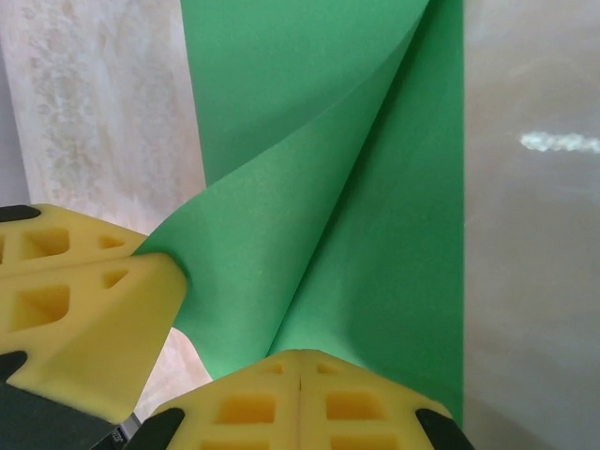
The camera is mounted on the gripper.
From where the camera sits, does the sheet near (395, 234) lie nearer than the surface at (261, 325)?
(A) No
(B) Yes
B
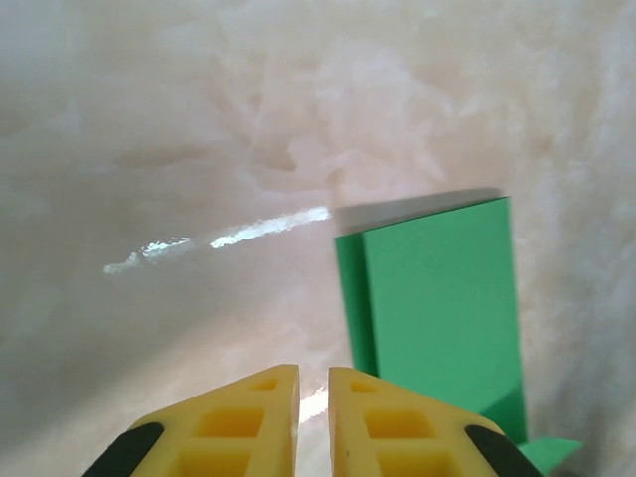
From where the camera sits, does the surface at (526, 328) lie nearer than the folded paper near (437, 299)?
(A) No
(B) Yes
A
